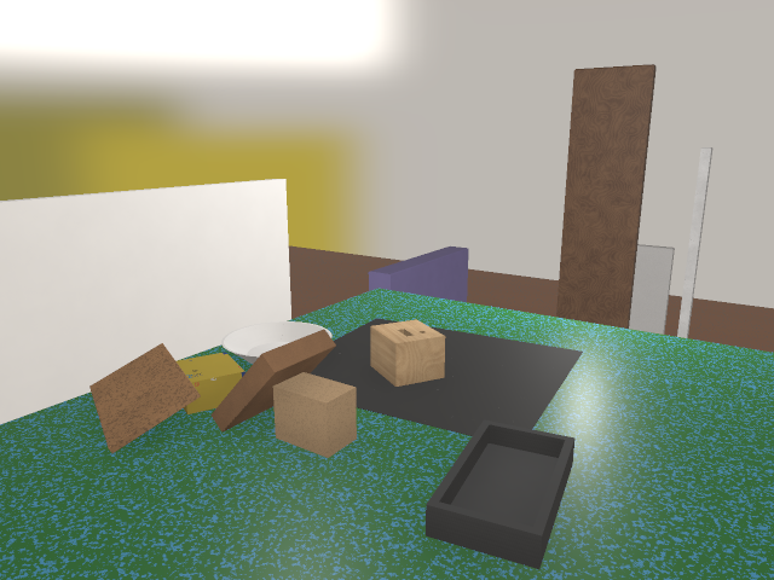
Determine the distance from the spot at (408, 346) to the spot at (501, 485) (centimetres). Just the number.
23.4
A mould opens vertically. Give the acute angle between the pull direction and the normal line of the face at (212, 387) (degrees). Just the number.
90
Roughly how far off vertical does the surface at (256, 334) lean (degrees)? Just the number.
53
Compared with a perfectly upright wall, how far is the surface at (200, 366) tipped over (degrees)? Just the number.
90
